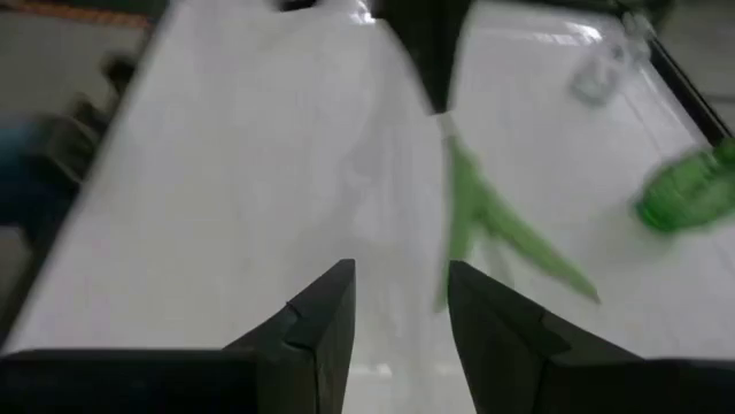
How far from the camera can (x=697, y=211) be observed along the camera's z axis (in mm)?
357

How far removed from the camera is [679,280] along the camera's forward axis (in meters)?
0.37

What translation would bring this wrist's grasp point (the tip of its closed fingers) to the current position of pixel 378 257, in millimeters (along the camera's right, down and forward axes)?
(-2, 24, 221)

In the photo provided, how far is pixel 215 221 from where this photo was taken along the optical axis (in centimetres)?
32.2

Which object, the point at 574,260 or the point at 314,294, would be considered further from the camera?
the point at 574,260

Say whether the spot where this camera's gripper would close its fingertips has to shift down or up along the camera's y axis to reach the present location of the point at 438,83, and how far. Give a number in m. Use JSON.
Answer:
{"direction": "up", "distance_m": 0.096}

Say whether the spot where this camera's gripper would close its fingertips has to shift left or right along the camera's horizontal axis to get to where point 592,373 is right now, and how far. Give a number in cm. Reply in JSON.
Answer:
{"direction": "right", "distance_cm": 1.9}

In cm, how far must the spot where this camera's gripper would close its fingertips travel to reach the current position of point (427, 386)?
20.8

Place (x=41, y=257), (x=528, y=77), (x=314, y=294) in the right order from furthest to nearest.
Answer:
(x=528, y=77)
(x=41, y=257)
(x=314, y=294)

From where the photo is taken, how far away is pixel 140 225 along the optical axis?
308 mm

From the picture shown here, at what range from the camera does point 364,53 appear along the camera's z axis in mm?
488

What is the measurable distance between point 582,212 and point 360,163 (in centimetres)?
24.6

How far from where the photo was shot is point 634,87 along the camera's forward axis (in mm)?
550

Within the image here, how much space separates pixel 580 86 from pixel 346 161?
0.36 m

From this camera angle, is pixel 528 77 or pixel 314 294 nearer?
pixel 314 294

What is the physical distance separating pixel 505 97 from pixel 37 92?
175.5 centimetres

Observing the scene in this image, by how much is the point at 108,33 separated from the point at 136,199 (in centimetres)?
182.9

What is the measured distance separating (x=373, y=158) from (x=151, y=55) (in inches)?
11.13

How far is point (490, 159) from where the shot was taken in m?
0.42

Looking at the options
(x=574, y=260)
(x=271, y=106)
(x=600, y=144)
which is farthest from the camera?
(x=600, y=144)

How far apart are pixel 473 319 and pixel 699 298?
1.365 feet

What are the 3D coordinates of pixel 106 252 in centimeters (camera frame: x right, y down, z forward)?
(-20.8, 3.4, 29.1)

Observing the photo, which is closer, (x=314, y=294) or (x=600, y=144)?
(x=314, y=294)

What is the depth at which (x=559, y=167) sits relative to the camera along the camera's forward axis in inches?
16.98

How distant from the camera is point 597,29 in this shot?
631 millimetres

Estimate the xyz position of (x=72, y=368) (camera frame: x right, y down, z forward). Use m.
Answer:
(-0.028, 0.015, 0.034)

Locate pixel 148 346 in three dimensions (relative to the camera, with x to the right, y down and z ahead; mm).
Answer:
(-157, 98, 262)
